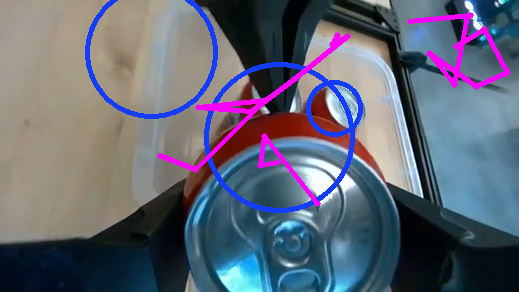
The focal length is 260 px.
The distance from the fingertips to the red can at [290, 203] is 3.0 cm.
